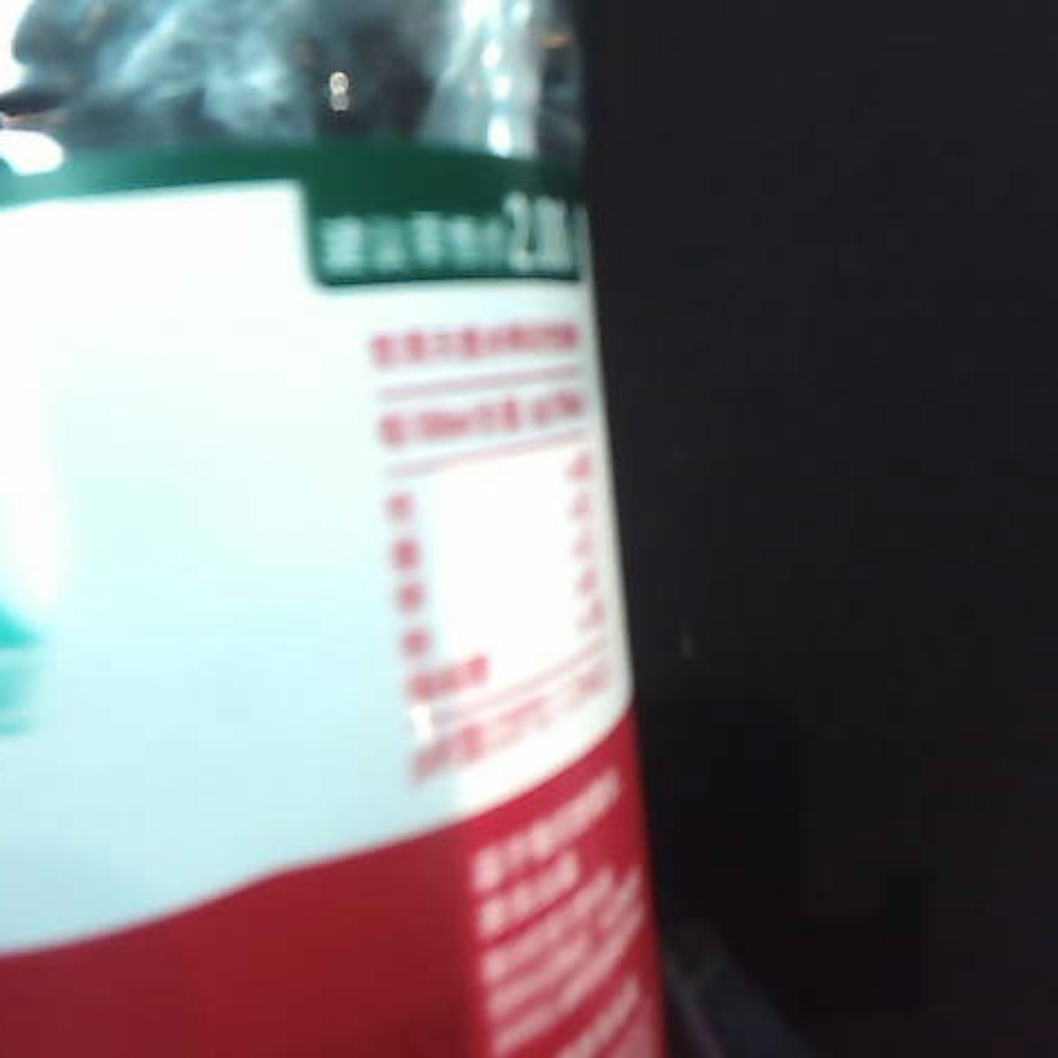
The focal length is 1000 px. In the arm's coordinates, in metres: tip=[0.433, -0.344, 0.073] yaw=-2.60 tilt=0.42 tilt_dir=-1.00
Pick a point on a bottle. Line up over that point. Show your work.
Bottle: at (150, 347)
Going straight down, the gripper lands at: (331, 848)
Error right in the picture ≈ -0.009 m
Error up in the picture ≈ 0.052 m
Picture right, in the arm's axes = (cos(yaw), sin(yaw)) = (cos(-2.60), sin(-2.60)) = (-0.857, -0.516)
Picture up, in the arm's axes = (-sin(yaw), cos(yaw)) = (0.516, -0.857)
Move = error right × picture right + error up × picture up = -0.009 × (-0.857, -0.516) + 0.052 × (0.516, -0.857) = (0.035, -0.040) m
New position = tip + move = (0.433, -0.344) + (0.035, -0.040) = (0.468, -0.384) m
Distance to move = √(0.035² + (-0.040)²) = 0.053 m
Lined up before moving (within 0.02 m)? 0.053 ≥ 0.02, so no
